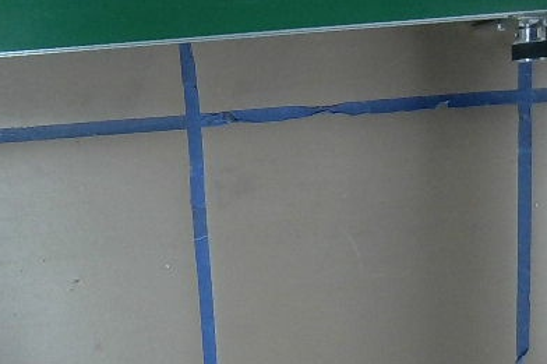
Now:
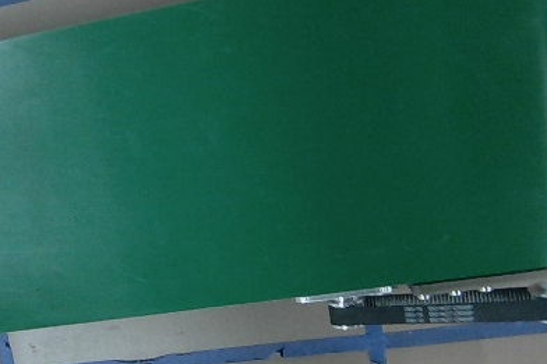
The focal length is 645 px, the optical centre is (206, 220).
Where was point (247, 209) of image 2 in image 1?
out of view
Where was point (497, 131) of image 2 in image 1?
out of view
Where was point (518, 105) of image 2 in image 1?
out of view
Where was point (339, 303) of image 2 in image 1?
[534, 36]
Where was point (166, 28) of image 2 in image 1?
out of view
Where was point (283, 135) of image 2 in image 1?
out of view
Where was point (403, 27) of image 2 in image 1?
out of view
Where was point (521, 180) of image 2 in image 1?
out of view
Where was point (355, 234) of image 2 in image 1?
out of view
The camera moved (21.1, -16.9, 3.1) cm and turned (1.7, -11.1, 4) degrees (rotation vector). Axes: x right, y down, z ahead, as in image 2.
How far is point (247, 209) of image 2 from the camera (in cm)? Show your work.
In image 1: out of view, so can't triangulate
Depth ≈ 31.7 cm
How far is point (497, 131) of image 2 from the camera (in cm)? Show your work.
In image 1: out of view, so can't triangulate
Depth ≈ 29.3 cm
